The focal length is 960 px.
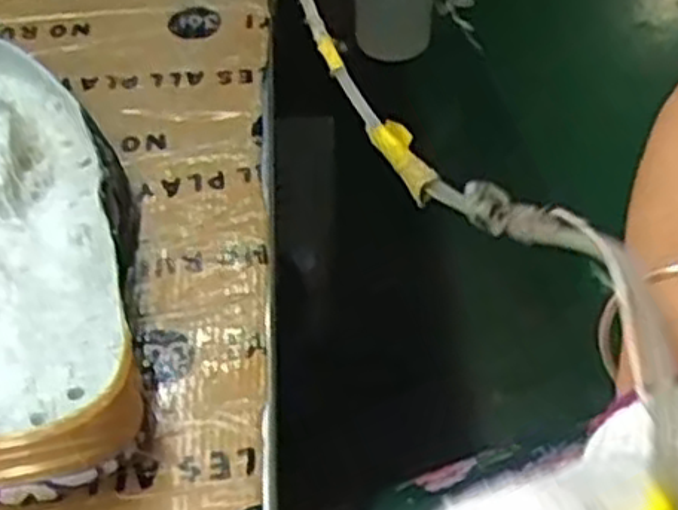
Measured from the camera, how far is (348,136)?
109.7 centimetres

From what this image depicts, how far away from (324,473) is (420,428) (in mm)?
150

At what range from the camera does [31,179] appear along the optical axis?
1.549 ft

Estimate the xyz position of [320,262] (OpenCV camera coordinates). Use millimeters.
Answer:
(-24, 9, 1225)

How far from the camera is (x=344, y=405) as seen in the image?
4.430ft

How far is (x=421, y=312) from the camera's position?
132.7 centimetres

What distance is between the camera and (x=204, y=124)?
0.551 m

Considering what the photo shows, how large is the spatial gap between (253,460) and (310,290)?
84.4 cm

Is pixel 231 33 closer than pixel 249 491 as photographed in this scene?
No

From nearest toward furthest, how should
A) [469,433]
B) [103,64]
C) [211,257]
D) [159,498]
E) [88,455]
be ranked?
[88,455], [159,498], [211,257], [103,64], [469,433]

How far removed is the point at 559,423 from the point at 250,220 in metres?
0.918

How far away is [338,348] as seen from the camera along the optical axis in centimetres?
131.3

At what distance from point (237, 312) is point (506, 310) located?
0.960 m

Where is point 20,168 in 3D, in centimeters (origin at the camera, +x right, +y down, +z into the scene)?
(-16.0, -4.3, 48.2)

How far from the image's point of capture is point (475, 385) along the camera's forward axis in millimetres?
1400

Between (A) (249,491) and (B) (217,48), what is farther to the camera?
(B) (217,48)

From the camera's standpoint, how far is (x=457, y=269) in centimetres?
131.7

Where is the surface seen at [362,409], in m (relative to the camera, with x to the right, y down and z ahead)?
(0.032, 0.217, 1.357)

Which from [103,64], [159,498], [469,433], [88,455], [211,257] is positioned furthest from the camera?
[469,433]

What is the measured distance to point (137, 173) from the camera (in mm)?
519

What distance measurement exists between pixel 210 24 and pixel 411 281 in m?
0.735

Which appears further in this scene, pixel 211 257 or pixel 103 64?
pixel 103 64

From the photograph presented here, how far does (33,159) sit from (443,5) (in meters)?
0.457
